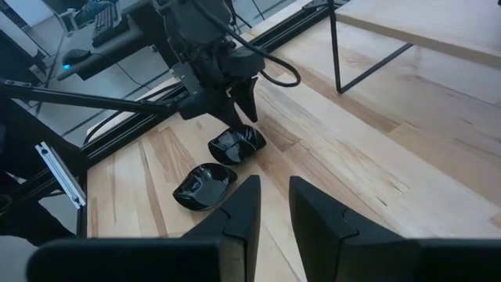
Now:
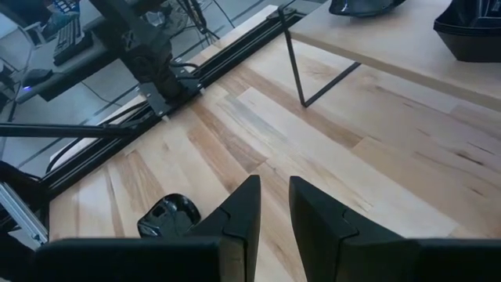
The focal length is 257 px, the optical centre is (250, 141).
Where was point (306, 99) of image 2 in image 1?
[342, 85]
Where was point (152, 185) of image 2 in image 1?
[185, 159]
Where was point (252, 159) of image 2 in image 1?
[286, 139]
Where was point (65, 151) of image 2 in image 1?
[103, 124]
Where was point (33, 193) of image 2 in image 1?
[74, 160]
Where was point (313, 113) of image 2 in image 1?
[348, 99]
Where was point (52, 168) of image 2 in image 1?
[90, 140]
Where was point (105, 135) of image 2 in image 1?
[142, 111]
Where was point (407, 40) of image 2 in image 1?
[462, 20]
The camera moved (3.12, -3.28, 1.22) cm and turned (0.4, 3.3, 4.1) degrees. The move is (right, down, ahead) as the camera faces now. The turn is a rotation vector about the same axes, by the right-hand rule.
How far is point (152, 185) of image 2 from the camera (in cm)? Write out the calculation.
In image 1: (185, 159)
Lens distortion: small
Without the rotation = (185, 159) rotated by (-0.4, -3.3, -4.1) degrees = (171, 166)
Shift in x = 171 − 152 = 19 px
Pixels from centre = 171 − 250 = -79 px
Depth = (focal length × move right − pixels from centre × move ahead) / shift = (257 × 3.12 − (-79) × 1.22) / 19 = (801.84 − (-96.38)) / 19 = 898.22 / 19 = 47.3 cm
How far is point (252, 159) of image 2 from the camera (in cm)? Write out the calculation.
In image 1: (286, 139)
Lens distortion: small
Without the rotation = (286, 139) rotated by (-0.4, -3.3, -4.1) degrees = (271, 139)
Shift in y = 139 − 159 = -20 px
Pixels from centre = 139 − 141 = -2 px
Depth = (focal length × move down − pixels from centre × move ahead) / shift = (257 × (-3.28) − (-2) × 1.22) / (-20) = (-842.96 − (-2.44)) / (-20) = -840.52 / (-20) = 42.0 cm
